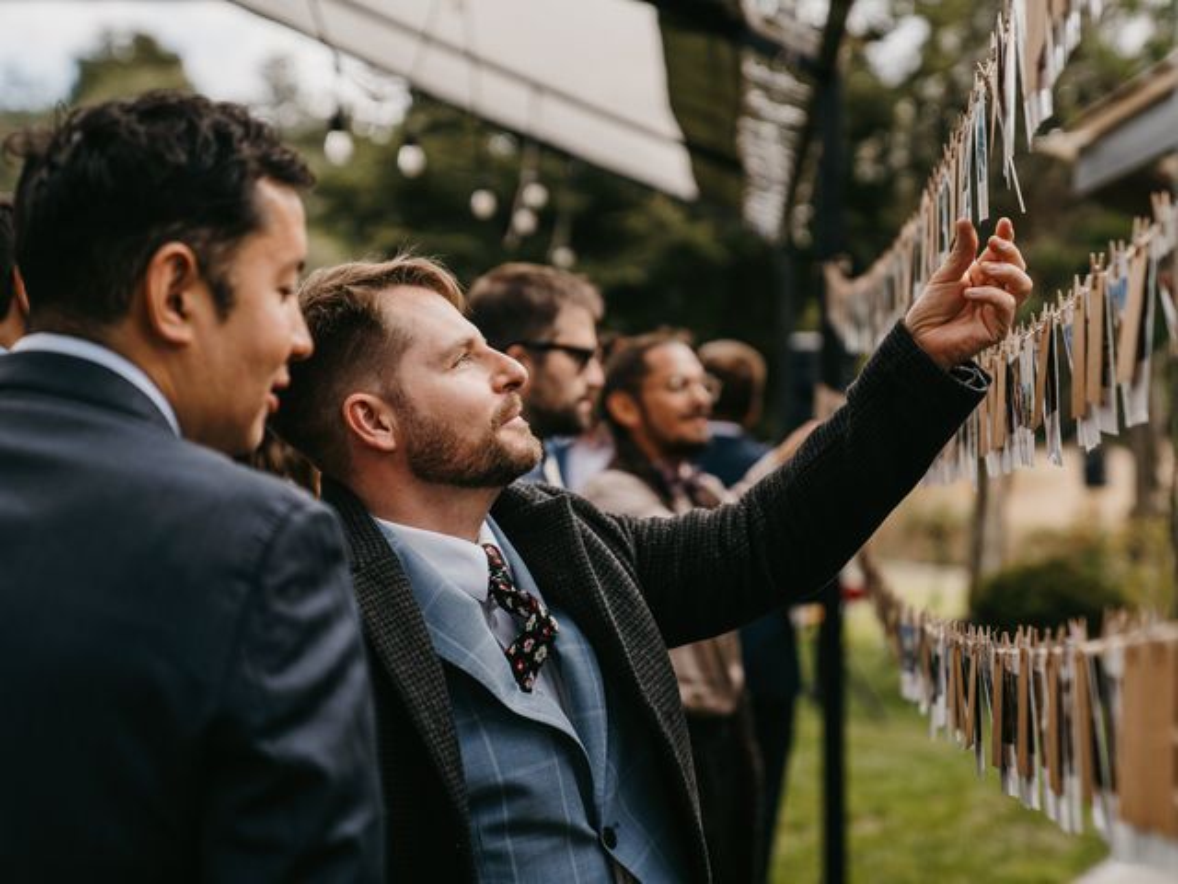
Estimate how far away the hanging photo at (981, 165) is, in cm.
160.7
